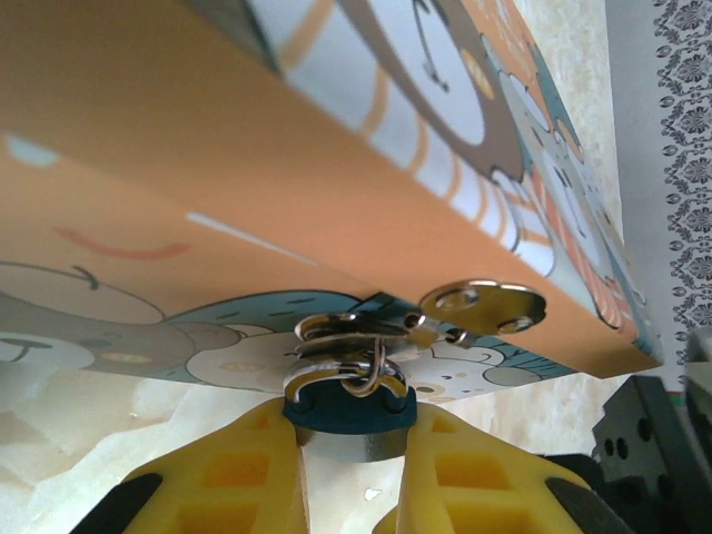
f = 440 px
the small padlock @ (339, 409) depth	3 in
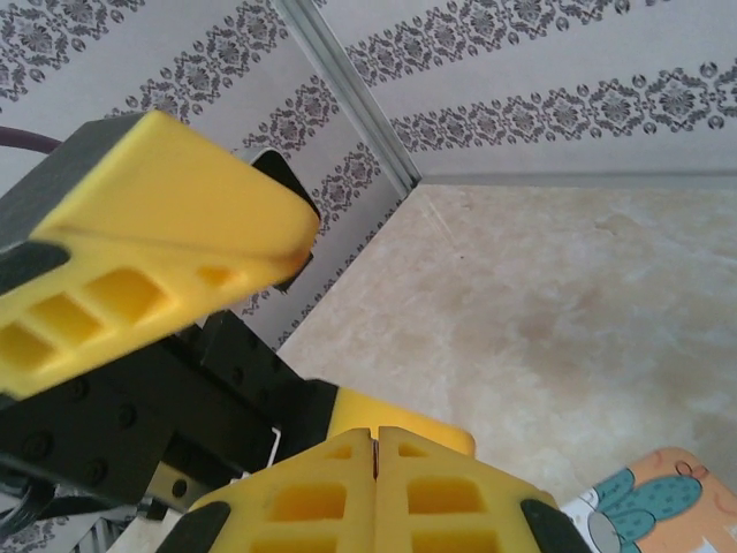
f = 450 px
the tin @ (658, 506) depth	9 in
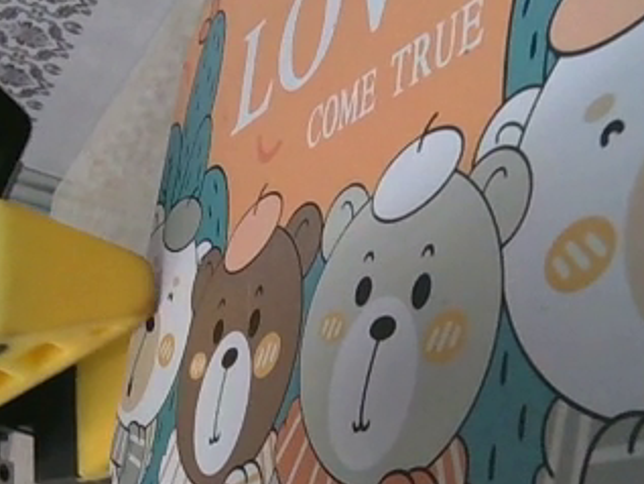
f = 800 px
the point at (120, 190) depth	22 in
